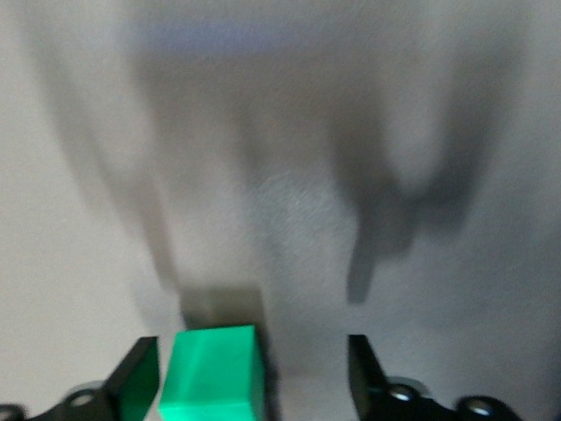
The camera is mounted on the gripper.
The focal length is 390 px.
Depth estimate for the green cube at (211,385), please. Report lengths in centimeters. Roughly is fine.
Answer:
15
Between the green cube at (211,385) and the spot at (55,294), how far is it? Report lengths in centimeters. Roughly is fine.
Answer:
9
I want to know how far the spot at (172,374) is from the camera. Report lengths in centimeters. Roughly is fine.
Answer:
15
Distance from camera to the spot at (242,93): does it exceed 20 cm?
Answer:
nope
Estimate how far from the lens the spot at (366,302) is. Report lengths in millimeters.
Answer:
168
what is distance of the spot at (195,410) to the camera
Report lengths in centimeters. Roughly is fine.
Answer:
14
